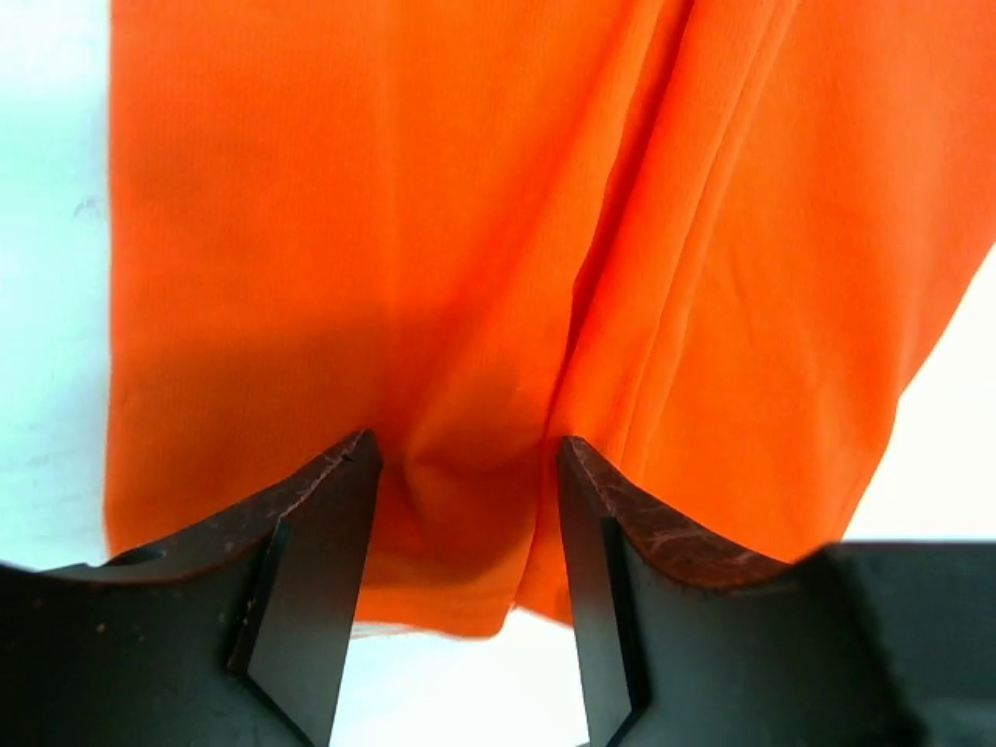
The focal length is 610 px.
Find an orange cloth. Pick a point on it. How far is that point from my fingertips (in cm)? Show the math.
Where the fingertips would meet: at (464, 448), depth ≈ 14.9 cm
Orange cloth: at (679, 234), depth ≈ 14.7 cm
Forward = object depth - fingertip depth = 14.7 - 14.9 = -0.2 cm
Right of the fingertips ≈ 5.2 cm
Down from the fingertips ≈ -5.2 cm
Straight-line distance = √(forward² + right² + down²) = √((-0.2)² + 5.2² + (-5.2)²) = 7.4 cm
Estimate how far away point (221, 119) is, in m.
0.12
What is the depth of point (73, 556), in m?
0.15
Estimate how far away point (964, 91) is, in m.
0.15
